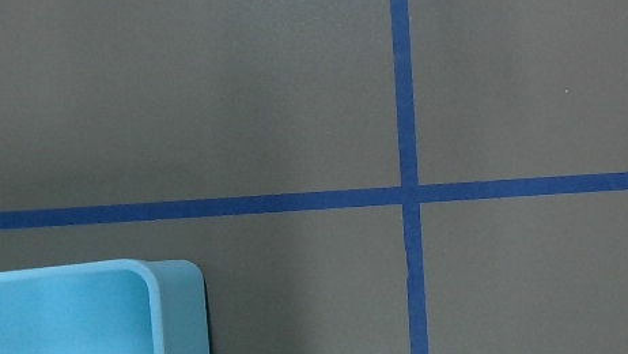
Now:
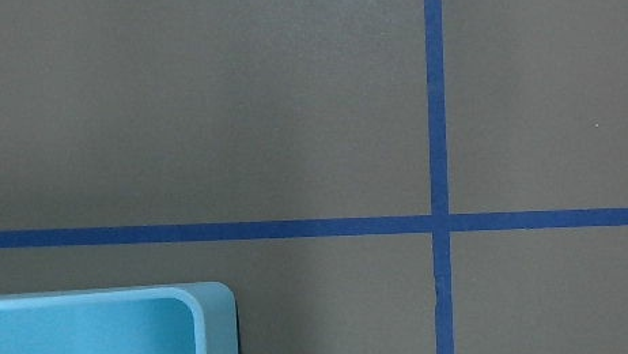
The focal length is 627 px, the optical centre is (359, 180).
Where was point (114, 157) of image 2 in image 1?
[76, 136]
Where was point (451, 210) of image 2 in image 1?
[420, 181]
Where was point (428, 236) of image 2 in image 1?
[398, 207]
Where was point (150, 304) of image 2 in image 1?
[111, 280]
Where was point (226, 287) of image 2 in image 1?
[193, 265]
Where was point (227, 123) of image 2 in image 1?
[191, 98]
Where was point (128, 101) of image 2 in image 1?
[89, 78]
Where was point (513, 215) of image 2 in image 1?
[483, 185]
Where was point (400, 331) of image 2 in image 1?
[372, 305]
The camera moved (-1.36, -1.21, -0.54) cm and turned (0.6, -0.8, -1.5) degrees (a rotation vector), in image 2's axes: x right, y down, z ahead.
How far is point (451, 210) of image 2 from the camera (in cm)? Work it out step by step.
In image 1: (420, 181)
Lens distortion: small
With the camera's turn undone = (420, 181) rotated by (-0.6, 0.8, 1.5) degrees = (429, 189)
Shift in x = 429 - 451 = -22 px
Pixels from centre = 429 - 359 = 70 px
Depth = (focal length * move right - pixels from centre * move ahead) / shift = (627 * (-1.36) - 70 * (-0.54)) / (-22) = (-852.72 - (-37.8)) / (-22) = -814.92 / (-22) = 37.0 cm
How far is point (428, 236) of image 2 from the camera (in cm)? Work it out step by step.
In image 1: (398, 207)
Lens distortion: small
With the camera's turn undone = (398, 207) rotated by (-0.6, 0.8, 1.5) degrees = (406, 215)
Shift in x = 406 - 428 = -22 px
Pixels from centre = 406 - 359 = 47 px
Depth = (focal length * move right - pixels from centre * move ahead) / shift = (627 * (-1.36) - 47 * (-0.54)) / (-22) = (-852.72 - (-25.38)) / (-22) = -827.34 / (-22) = 37.6 cm
